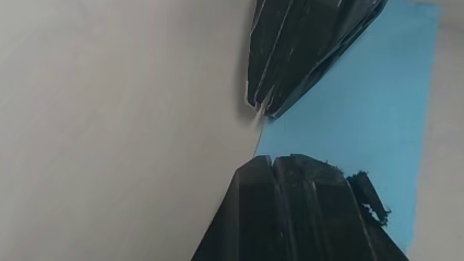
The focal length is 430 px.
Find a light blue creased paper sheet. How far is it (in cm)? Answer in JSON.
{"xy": [358, 121], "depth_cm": 10.3}
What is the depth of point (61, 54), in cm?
11.8
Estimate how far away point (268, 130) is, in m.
0.104
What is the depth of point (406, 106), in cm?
10.5
